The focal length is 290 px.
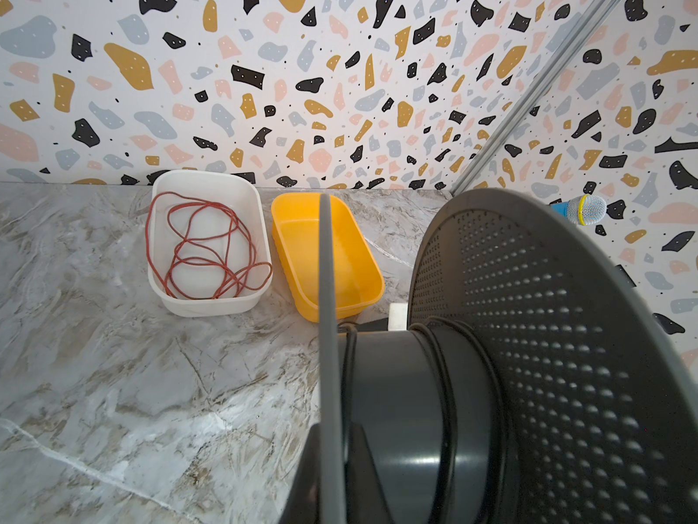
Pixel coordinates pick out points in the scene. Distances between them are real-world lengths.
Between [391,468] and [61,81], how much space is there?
0.57m

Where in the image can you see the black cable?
(448,385)

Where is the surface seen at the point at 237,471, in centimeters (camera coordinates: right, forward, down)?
(-13.8, 34.7, 24.1)

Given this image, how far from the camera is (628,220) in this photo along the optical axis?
652 mm

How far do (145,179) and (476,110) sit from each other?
74.8 cm

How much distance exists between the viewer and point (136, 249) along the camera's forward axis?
0.45 metres

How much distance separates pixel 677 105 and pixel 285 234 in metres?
0.78

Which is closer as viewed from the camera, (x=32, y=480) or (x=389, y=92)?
(x=32, y=480)

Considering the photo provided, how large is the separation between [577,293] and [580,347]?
0.041 feet

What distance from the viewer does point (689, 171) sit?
57.9 centimetres

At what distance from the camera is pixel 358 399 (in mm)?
103

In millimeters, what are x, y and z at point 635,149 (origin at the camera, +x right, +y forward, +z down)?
(590, 637, -215)

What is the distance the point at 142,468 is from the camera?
31.6 cm

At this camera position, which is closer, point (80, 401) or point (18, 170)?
point (80, 401)

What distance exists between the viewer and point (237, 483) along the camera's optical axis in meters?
0.34

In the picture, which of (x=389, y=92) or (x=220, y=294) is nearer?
(x=220, y=294)

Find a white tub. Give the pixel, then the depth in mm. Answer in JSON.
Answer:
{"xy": [207, 176], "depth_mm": 514}

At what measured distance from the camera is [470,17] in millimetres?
563

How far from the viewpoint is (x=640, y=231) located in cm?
63.9
